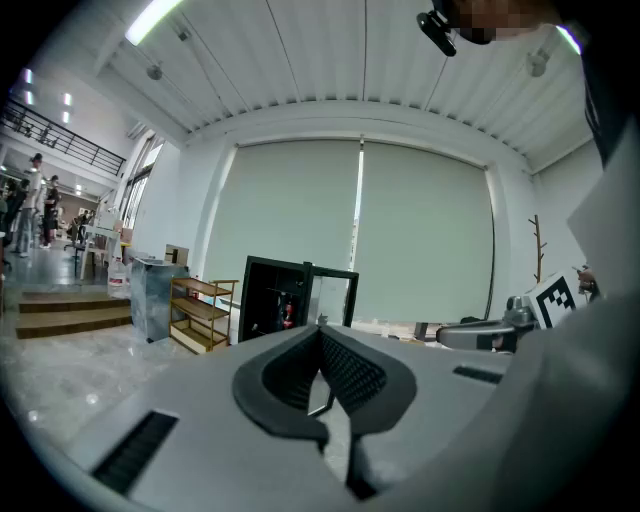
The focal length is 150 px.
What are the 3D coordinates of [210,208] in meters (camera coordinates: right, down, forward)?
(-1.408, -0.596, 1.663)

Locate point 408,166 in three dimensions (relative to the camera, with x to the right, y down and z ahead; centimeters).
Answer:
(103.3, -102.1, 145.4)

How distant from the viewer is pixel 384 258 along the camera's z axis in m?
1.41

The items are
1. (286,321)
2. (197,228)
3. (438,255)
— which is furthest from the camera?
(197,228)

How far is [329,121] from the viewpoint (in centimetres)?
145.0

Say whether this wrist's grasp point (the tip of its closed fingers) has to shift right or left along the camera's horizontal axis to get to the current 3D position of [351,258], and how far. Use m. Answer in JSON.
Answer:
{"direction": "right", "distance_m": 0.308}

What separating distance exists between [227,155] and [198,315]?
207.1cm

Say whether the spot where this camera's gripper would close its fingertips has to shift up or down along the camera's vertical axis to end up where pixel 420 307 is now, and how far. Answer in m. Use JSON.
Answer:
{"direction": "down", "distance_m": 0.482}

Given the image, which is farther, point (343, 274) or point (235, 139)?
point (235, 139)

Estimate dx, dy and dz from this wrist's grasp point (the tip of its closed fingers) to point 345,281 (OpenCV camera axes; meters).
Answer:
(0.153, 0.114, 0.803)

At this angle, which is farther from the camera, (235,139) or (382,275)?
(235,139)

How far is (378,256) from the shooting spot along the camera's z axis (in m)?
1.42

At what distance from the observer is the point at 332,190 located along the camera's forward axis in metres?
1.55

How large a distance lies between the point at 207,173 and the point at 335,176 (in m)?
1.68

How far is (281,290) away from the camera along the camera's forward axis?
3.519ft

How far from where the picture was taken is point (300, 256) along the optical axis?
1.53 m

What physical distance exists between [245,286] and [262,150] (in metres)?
1.90

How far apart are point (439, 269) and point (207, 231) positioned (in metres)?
2.75

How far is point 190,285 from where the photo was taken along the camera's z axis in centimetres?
120.8

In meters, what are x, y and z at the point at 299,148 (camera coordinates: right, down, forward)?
(-0.250, -1.341, 1.669)

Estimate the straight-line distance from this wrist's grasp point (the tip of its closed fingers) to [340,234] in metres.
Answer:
1.42

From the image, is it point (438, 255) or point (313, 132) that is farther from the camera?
point (313, 132)

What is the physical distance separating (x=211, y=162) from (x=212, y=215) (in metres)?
0.76

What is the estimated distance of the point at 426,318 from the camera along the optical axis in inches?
50.54

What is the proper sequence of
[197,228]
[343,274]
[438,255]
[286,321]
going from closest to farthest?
[343,274], [286,321], [438,255], [197,228]

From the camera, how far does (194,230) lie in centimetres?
152.9

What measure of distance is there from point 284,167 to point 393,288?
1.83 m
